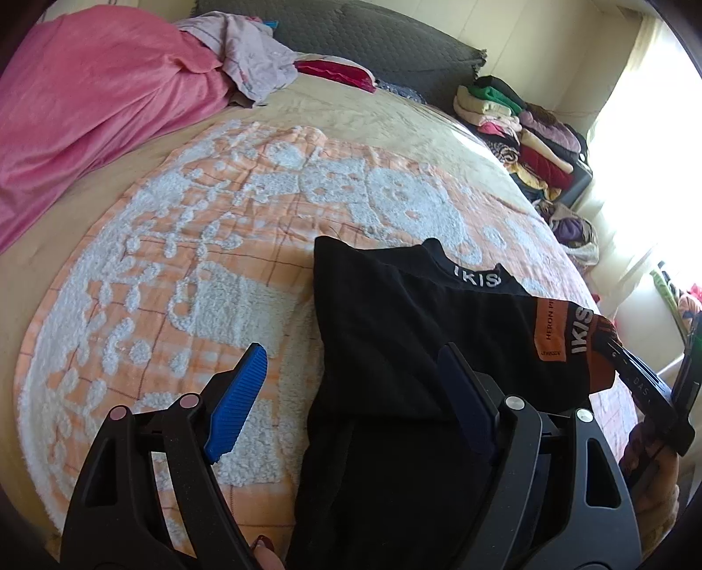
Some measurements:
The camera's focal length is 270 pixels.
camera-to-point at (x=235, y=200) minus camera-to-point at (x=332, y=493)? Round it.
about 0.17 m
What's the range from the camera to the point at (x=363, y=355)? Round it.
about 0.19 m
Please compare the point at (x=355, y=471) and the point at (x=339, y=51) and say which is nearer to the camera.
the point at (x=355, y=471)
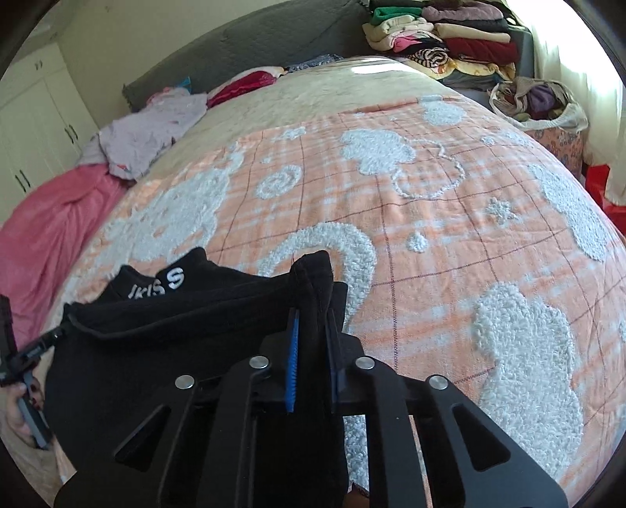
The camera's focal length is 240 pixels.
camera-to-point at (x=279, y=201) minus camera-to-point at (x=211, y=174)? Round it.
about -0.11 m
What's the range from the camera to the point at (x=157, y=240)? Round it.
about 0.30 m
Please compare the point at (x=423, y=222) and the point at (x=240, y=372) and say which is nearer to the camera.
the point at (x=240, y=372)
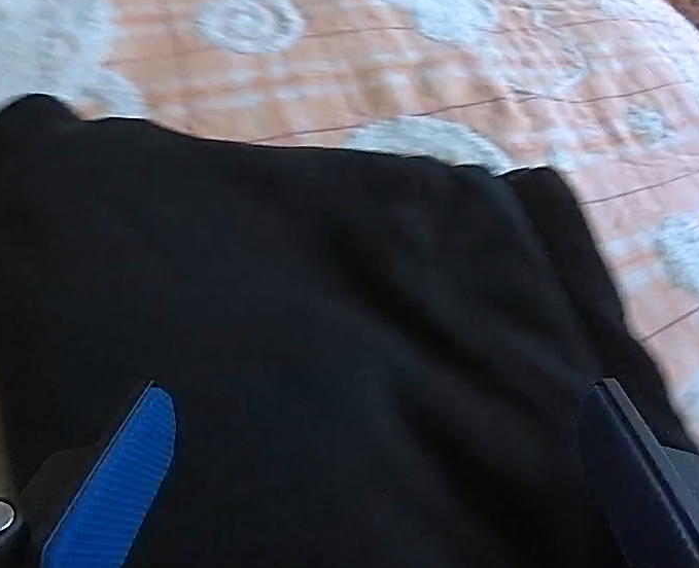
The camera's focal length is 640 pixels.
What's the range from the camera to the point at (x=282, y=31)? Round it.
about 0.34 m
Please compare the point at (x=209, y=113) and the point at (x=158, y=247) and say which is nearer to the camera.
the point at (x=158, y=247)
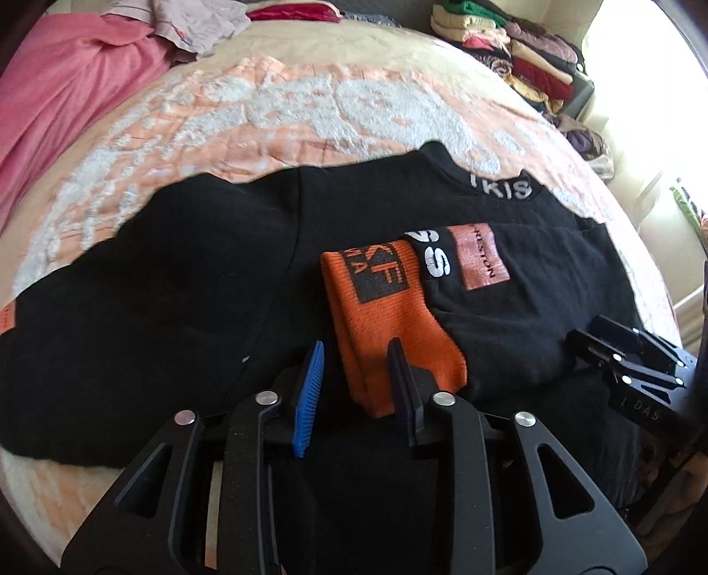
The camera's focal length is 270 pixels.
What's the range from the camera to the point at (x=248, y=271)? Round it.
about 0.13 m
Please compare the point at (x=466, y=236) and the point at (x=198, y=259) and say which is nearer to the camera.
the point at (x=198, y=259)
